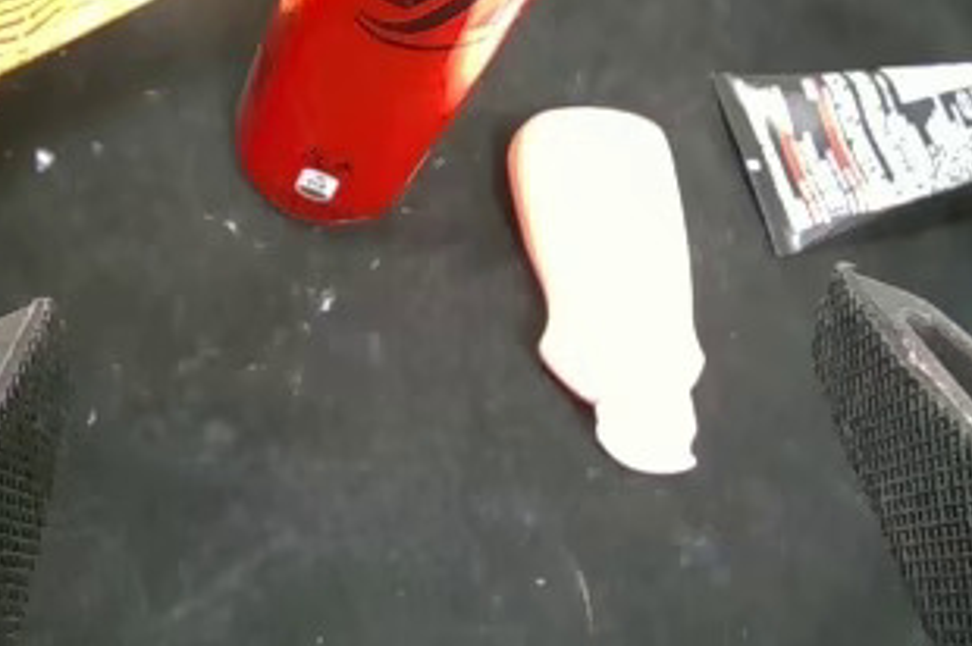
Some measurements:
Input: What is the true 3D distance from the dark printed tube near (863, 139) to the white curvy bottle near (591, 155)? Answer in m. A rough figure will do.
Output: Around 0.13 metres, point to point.
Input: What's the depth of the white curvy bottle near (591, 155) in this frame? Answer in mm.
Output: I'd estimate 318 millimetres.
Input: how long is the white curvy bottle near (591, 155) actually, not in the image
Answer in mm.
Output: It's about 116 millimetres long.
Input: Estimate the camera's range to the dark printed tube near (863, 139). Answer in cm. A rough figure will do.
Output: 37 centimetres or so.
